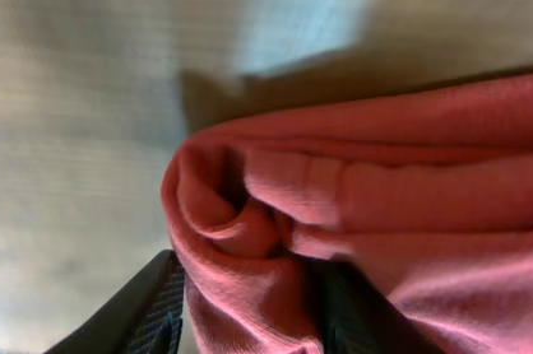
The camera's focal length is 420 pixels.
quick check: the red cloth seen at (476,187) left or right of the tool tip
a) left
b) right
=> b)
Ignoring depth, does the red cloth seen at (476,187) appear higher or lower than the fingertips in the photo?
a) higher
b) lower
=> a)
